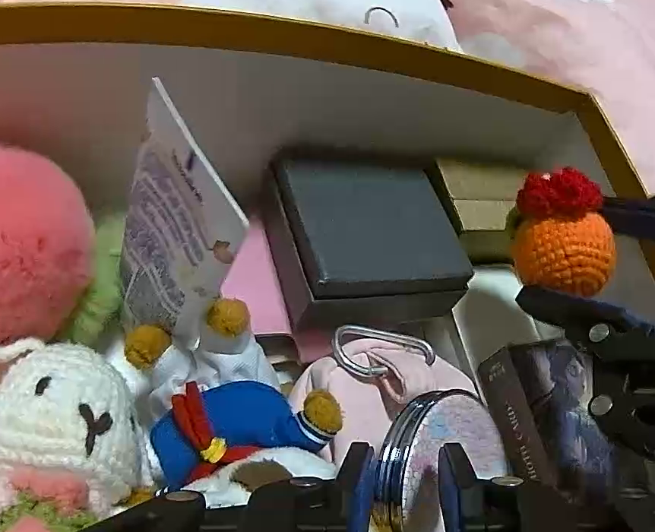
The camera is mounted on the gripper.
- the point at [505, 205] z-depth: 26.2 cm
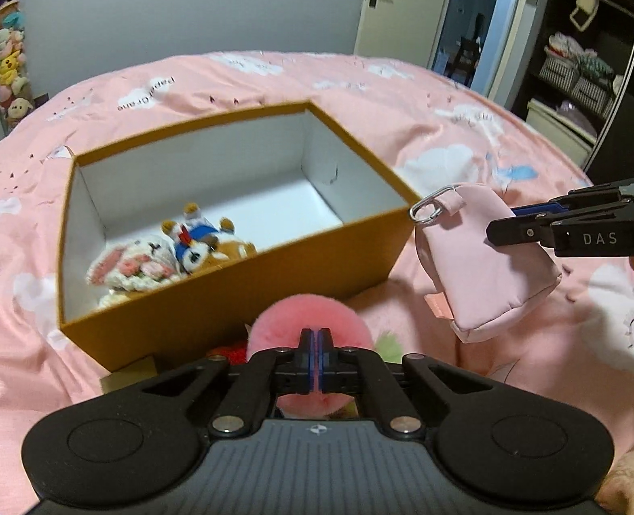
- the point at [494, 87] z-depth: 165.2 cm
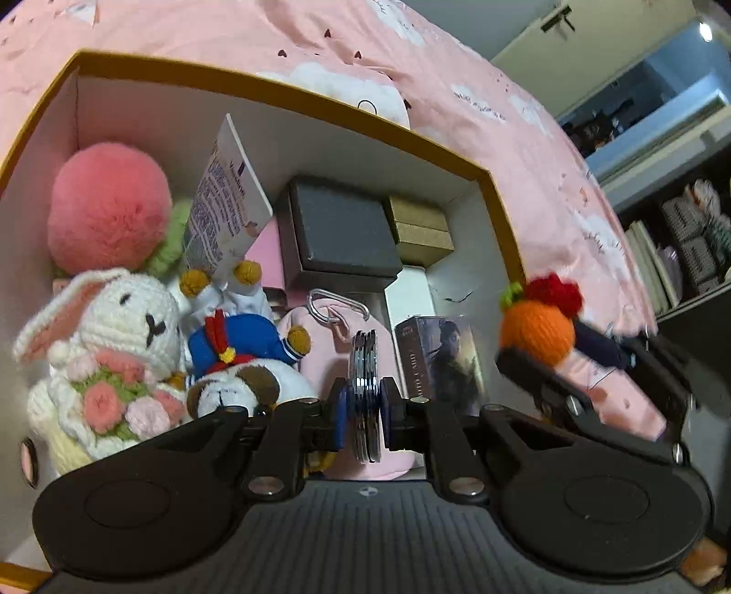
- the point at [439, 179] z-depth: 24.9 cm
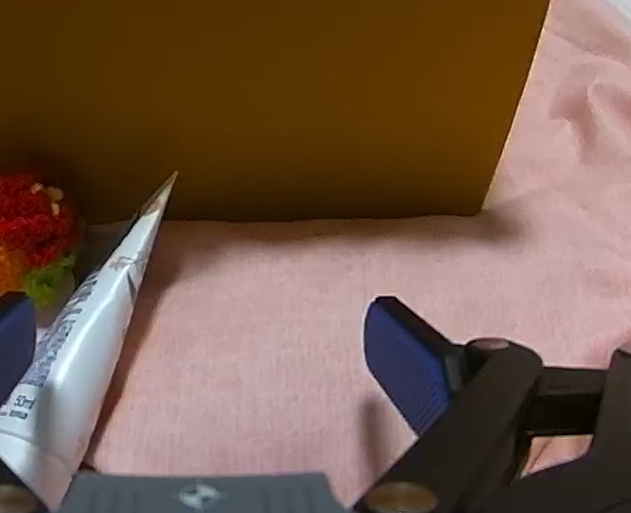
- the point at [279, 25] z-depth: 17.9 cm
